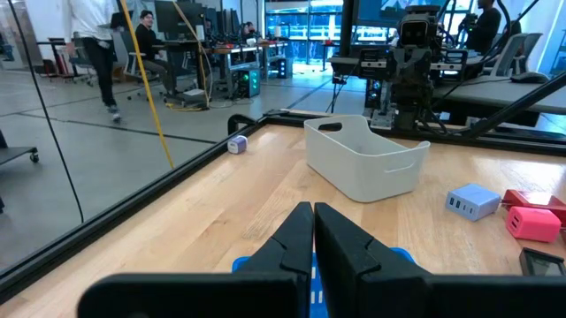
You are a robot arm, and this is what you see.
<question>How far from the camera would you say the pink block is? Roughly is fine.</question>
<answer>14 inches</answer>
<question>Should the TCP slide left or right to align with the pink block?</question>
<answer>Right</answer>
